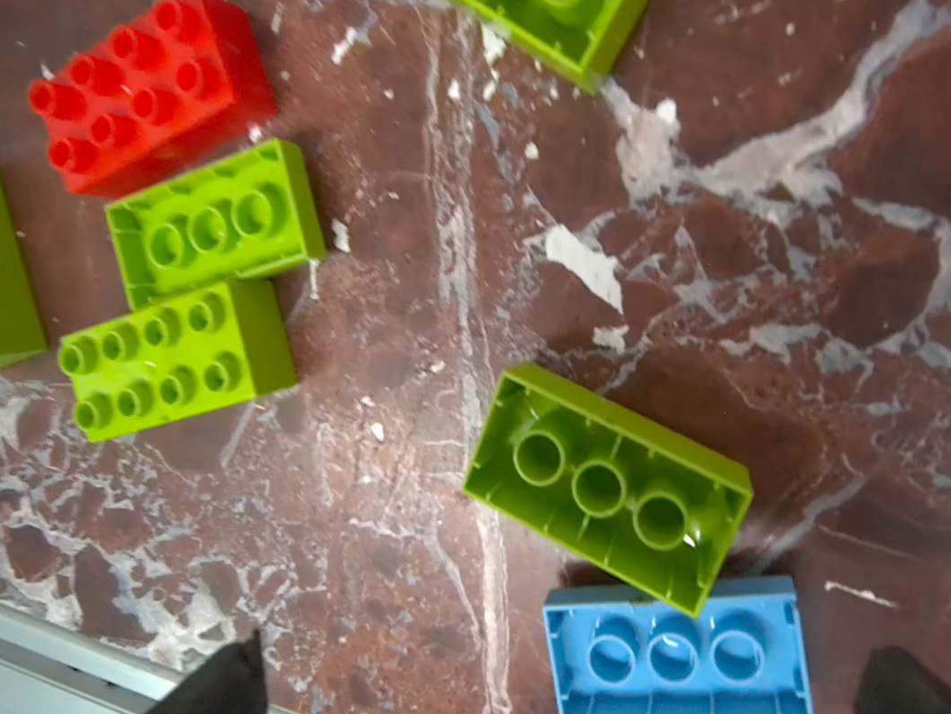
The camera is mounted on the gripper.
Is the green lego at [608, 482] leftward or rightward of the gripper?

right

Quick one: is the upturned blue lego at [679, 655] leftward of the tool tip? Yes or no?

No.

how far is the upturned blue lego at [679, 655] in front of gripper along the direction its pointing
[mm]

44

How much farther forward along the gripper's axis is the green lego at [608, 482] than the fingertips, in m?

0.06

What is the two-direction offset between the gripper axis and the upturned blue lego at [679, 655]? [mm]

right by 35, down by 56

